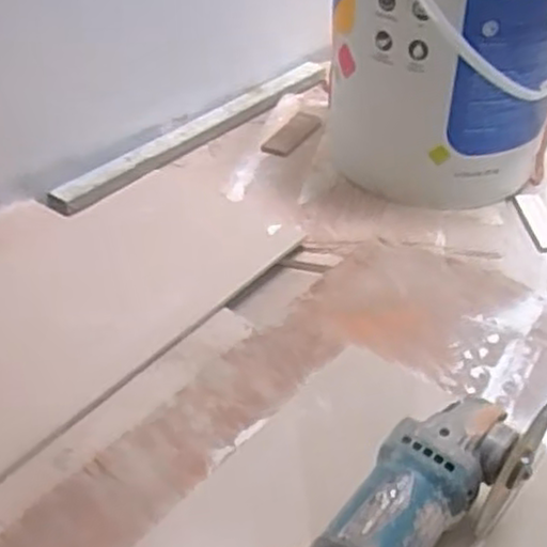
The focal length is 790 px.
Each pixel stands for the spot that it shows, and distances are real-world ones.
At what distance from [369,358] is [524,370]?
0.438 ft

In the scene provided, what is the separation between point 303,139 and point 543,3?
0.364 m

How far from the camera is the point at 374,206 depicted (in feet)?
2.999

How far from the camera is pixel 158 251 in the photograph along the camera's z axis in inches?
33.58

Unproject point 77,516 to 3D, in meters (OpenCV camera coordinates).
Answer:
(-0.145, 0.180, 0.582)

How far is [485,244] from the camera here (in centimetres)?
84.7

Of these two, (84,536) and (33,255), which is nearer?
(84,536)

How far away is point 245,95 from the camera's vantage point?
1.130 m

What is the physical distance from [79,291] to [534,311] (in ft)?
1.465

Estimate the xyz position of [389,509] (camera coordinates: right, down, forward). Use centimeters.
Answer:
(6.9, 14.1, 46.1)

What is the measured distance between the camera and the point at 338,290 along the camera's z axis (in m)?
0.779

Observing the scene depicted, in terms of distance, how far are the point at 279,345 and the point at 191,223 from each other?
0.237m

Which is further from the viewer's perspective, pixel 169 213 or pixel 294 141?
pixel 294 141

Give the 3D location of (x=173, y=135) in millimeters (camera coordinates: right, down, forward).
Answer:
(-130, -180, 1051)

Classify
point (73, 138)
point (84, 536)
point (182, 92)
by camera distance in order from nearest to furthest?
point (84, 536)
point (73, 138)
point (182, 92)

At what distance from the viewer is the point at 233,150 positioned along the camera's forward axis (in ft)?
3.429

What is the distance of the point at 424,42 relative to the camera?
778 millimetres

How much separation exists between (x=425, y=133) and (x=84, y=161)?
0.409 m

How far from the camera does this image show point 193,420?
0.652m

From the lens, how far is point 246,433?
0.632 metres

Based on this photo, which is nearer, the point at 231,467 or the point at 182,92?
the point at 231,467

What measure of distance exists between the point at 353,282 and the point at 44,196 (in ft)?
1.278

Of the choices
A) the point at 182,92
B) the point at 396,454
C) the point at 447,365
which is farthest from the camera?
the point at 182,92
